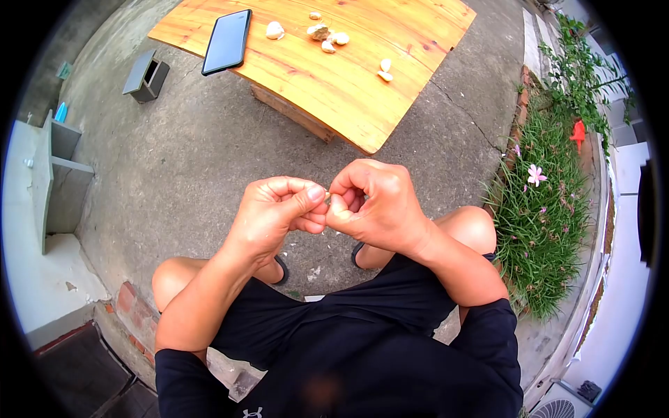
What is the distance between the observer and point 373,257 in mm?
667

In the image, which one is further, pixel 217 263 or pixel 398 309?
pixel 398 309

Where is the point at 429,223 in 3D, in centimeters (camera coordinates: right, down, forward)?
(12.2, 1.2, 24.1)

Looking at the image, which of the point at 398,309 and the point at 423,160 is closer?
the point at 398,309

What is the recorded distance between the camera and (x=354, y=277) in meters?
0.798

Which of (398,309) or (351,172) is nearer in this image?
(351,172)

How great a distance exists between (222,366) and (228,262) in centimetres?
92.1

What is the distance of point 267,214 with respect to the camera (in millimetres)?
222

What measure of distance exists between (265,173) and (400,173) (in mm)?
661

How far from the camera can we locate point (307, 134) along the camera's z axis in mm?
784

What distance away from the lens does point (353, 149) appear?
0.790 m

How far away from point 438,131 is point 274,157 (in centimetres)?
72.1

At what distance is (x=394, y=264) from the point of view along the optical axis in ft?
1.643

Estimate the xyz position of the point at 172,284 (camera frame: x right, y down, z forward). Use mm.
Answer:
(-264, 120, 275)

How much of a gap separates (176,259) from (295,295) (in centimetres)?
54.8

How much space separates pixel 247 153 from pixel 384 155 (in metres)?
0.538

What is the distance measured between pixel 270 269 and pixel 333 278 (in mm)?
254

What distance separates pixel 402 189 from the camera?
0.203 metres

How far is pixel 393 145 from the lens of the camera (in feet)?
2.662

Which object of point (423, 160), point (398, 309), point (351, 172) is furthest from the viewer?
point (423, 160)

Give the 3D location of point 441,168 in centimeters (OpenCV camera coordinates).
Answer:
(48.8, -19.8, 82.0)

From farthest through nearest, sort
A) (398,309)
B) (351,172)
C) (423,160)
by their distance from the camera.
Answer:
(423,160) → (398,309) → (351,172)

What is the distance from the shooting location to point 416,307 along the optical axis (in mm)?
409
